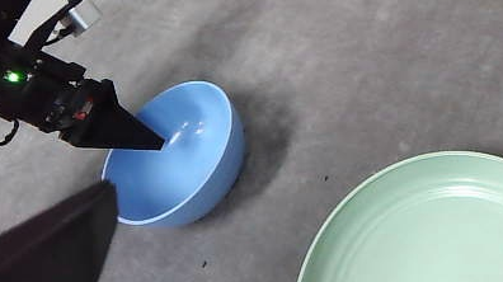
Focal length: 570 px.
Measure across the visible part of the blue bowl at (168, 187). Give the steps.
Real size ~ 12.8 cm
Opposite edges: (131, 224), (224, 93)
Size in pixels = sqrt((224 - 131)**2 + (224 - 93)**2) = 161 px
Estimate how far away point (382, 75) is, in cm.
49.6
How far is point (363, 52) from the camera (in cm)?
52.4
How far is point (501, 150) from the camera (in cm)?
40.5
